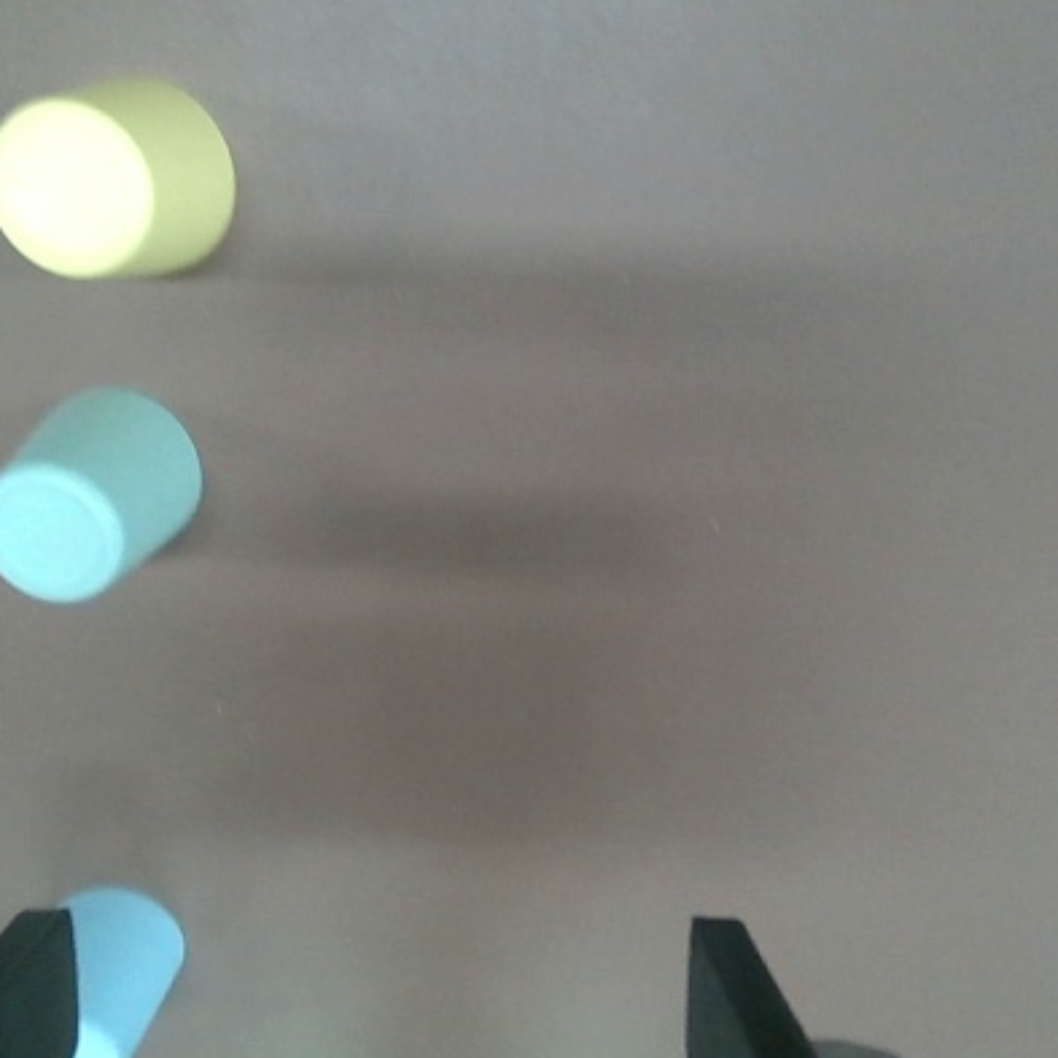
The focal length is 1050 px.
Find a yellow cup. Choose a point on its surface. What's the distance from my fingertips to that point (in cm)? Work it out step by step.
Where the fingertips would meet: pixel (393, 940), depth ≈ 16.4 cm
Yellow cup: pixel (111, 173), depth ≈ 34.1 cm
Ahead = object depth - fingertip depth = 34.1 - 16.4 = 17.7 cm
Right of the fingertips ≈ -10.4 cm
Down from the fingertips ≈ -18.7 cm
Straight-line distance = sqrt(ahead^2 + right^2 + down^2) = sqrt(17.7^2 + (-10.4)^2 + (-18.7)^2) = 27.8 cm
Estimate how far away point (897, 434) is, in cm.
45.2
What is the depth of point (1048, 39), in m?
0.390
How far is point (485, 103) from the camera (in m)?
0.404
